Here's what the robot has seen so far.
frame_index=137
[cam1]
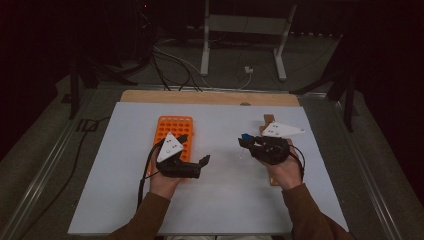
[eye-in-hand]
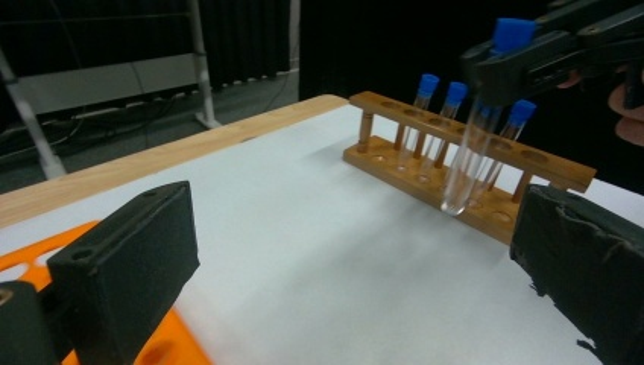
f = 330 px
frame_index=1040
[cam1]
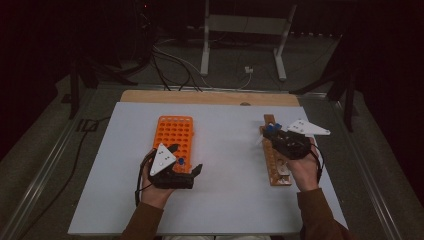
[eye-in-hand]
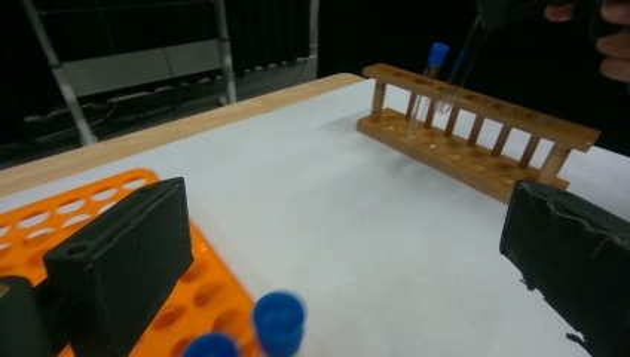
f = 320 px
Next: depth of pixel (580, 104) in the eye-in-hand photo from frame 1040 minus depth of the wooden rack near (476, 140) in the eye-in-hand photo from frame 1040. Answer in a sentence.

How much farther pixel (580, 104) in the eye-in-hand photo from frame 1040 is than the wooden rack near (476, 140) in the eye-in-hand photo from frame 1040 from the camera: 14.7 in.

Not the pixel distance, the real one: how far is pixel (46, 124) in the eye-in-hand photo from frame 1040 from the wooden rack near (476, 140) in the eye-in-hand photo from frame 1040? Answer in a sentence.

The distance separating pixel (46, 124) in the eye-in-hand photo from frame 1040 and the wooden rack near (476, 140) in the eye-in-hand photo from frame 1040 is roughly 83.8 in.

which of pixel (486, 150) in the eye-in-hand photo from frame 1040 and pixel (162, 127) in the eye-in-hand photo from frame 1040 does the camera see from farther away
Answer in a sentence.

Between pixel (486, 150) in the eye-in-hand photo from frame 1040 and pixel (162, 127) in the eye-in-hand photo from frame 1040, the more distant from the lens is pixel (162, 127) in the eye-in-hand photo from frame 1040.

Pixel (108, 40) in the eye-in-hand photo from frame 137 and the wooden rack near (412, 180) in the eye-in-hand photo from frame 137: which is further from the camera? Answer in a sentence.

Of the pair pixel (108, 40) in the eye-in-hand photo from frame 137 and the wooden rack near (412, 180) in the eye-in-hand photo from frame 137, the one farther out is pixel (108, 40) in the eye-in-hand photo from frame 137.

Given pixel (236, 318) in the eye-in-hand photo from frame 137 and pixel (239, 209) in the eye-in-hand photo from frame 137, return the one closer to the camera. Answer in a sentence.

Pixel (236, 318) in the eye-in-hand photo from frame 137 and pixel (239, 209) in the eye-in-hand photo from frame 137 differ in depth, and the closer of them is pixel (236, 318) in the eye-in-hand photo from frame 137.

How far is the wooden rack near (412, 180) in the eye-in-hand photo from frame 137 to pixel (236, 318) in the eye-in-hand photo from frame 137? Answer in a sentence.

The segment joining the wooden rack near (412, 180) in the eye-in-hand photo from frame 137 and pixel (236, 318) in the eye-in-hand photo from frame 137 has a length of 9.3 in.

